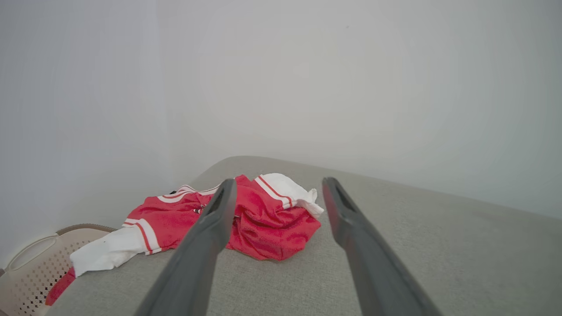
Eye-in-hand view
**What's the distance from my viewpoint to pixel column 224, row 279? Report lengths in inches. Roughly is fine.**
10 inches

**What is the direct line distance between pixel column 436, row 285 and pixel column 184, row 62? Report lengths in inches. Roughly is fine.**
29 inches

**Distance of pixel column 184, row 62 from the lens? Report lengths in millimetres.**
624 millimetres

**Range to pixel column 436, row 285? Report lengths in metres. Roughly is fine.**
0.24 metres

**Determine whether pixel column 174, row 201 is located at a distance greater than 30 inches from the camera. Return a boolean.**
false

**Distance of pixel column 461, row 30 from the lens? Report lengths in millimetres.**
472 millimetres

